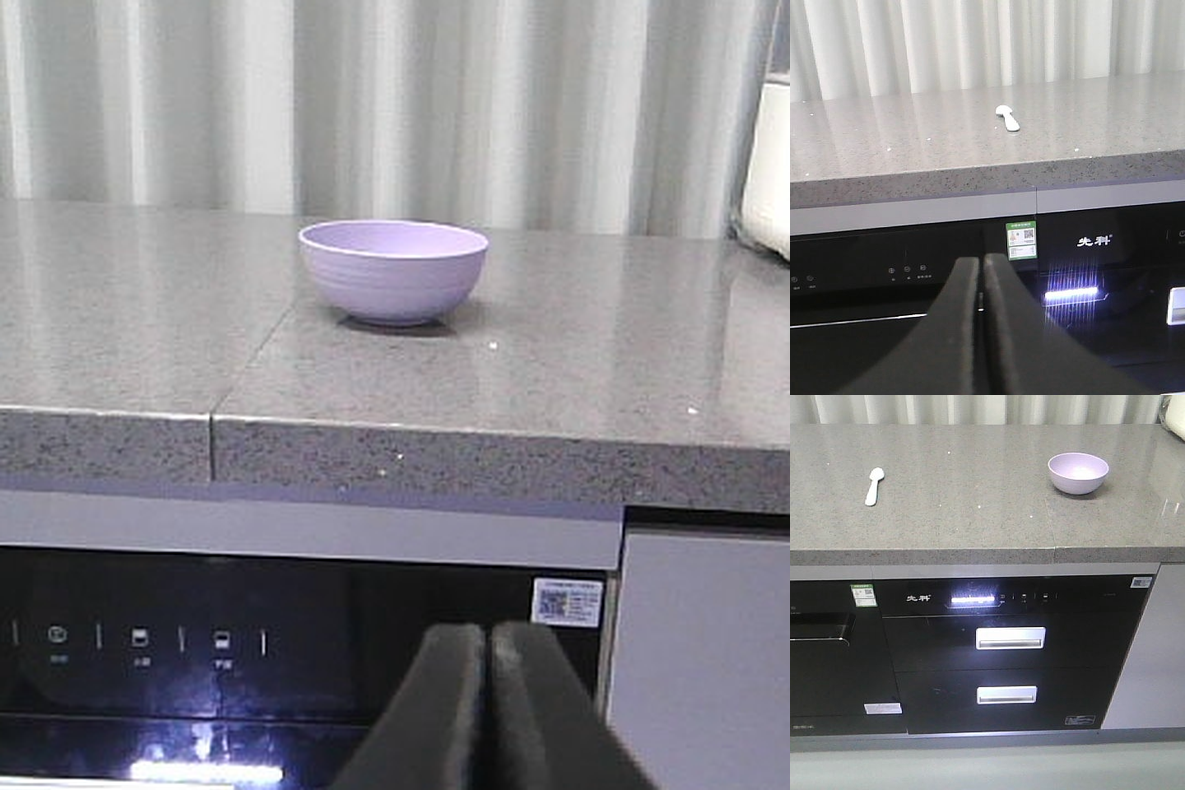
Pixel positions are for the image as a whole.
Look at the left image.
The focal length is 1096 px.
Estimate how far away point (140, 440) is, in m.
0.587
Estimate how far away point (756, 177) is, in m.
1.087
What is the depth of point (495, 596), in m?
0.640
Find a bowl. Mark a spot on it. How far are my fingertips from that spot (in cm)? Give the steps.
Where the fingertips would meet: at (493, 705), depth: about 12.0 cm
Bowl: at (396, 270), depth: about 72.5 cm
Ahead = object depth - fingertip depth = 72.5 - 12.0 = 60.5 cm
Right of the fingertips: about -6.4 cm
Down from the fingertips: about -13.7 cm
Total distance = sqrt(ahead^2 + right^2 + down^2) = sqrt(60.5^2 + (-6.4)^2 + (-13.7)^2) = 62.4 cm
